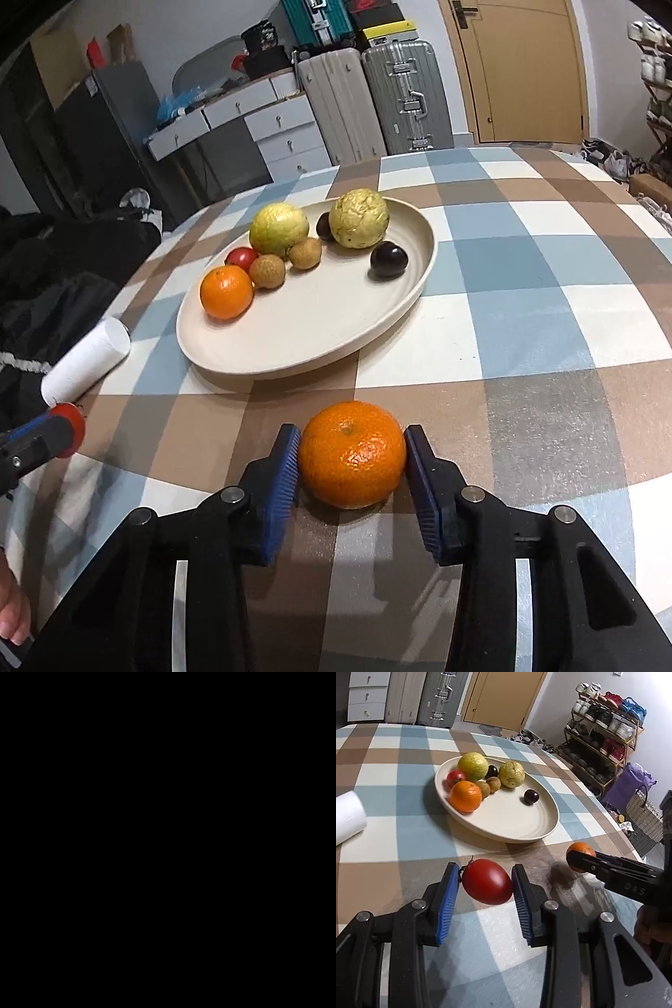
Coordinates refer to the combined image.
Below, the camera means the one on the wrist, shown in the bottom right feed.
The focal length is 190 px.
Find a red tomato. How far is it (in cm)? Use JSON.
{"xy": [487, 886], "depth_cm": 10.9}
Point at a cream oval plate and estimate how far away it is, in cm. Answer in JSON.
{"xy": [521, 826], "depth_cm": 27.1}
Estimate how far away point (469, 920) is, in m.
0.16
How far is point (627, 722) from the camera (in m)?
1.06
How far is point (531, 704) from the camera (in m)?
2.21
